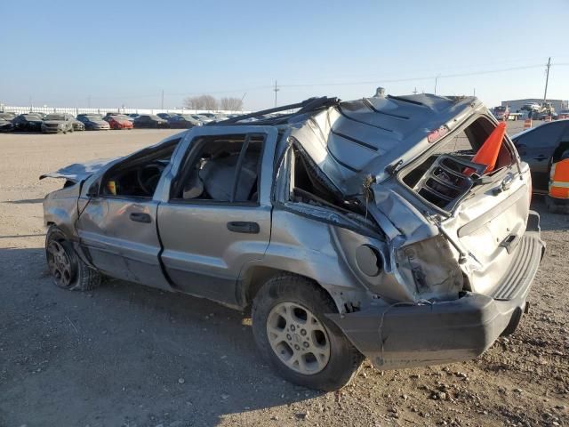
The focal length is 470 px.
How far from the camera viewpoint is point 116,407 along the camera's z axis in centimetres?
309

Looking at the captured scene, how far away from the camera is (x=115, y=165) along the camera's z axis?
446 cm

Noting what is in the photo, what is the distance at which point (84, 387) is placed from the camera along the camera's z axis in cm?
333

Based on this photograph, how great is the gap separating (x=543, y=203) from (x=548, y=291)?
4577 millimetres

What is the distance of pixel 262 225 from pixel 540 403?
6.83 feet

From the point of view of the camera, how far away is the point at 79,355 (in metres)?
3.76

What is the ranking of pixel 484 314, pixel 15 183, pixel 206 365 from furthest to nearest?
1. pixel 15 183
2. pixel 206 365
3. pixel 484 314

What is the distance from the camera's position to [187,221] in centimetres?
368

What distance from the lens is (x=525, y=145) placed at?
850 cm

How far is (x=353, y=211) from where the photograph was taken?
3.09 m

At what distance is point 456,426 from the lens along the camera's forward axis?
2775 millimetres

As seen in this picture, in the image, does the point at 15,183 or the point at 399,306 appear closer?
the point at 399,306

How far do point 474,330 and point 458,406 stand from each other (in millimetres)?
722

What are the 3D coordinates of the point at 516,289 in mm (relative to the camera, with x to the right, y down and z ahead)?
(1510, 494, 3039)

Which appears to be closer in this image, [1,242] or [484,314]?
[484,314]

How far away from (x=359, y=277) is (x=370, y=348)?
0.42 meters

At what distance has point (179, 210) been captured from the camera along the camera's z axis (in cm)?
374

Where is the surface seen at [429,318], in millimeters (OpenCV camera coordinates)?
(810, 582, 2607)

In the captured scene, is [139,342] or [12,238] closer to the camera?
[139,342]

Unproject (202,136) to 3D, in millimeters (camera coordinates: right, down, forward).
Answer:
(-679, -635, 3865)

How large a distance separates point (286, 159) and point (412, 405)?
1.82 meters

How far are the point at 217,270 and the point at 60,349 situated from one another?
1543 mm

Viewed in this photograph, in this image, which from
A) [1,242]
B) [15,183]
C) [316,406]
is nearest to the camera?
[316,406]
